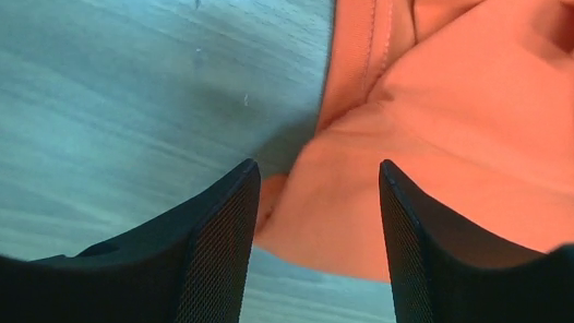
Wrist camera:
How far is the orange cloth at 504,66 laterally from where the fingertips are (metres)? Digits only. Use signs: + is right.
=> 0.092
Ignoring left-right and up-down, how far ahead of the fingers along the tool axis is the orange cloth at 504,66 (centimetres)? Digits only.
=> 7.6
